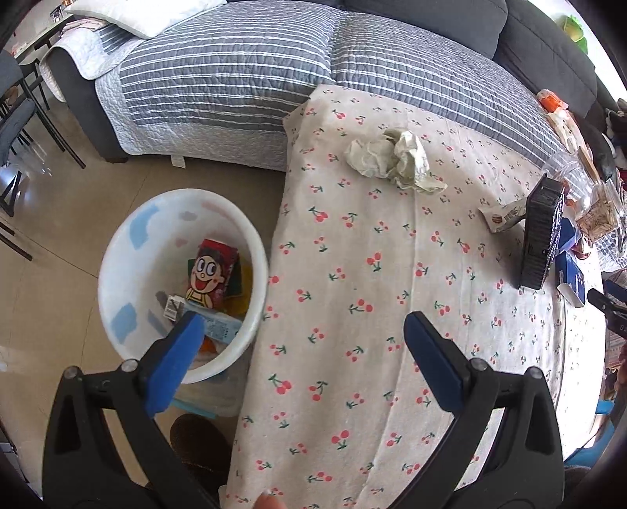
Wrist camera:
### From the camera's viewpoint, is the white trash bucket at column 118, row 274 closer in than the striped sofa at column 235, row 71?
yes

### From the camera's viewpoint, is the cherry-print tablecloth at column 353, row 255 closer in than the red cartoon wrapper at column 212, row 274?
yes

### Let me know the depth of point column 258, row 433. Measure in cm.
14.5 centimeters from the camera.

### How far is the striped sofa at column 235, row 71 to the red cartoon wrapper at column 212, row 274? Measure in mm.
It's about 330 millimeters.

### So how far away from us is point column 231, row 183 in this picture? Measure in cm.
Close to 58.5 centimeters.

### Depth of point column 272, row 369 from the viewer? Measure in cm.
About 16.8 centimeters.

